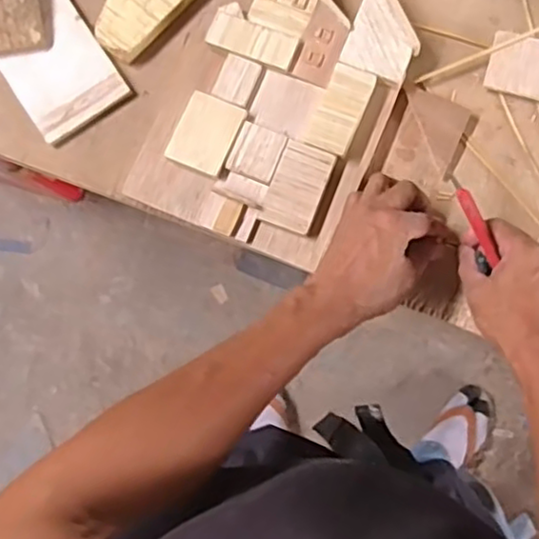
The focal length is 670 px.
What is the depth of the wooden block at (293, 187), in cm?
58.9
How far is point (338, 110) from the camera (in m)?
0.595
